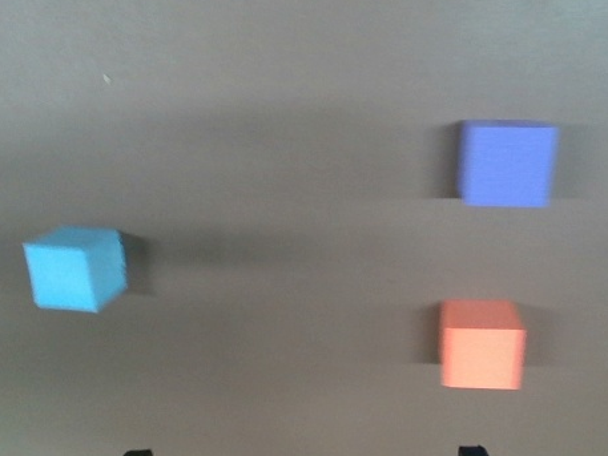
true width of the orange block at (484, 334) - 0.07 meters
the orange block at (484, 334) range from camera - 0.43 meters
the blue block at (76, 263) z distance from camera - 0.45 meters
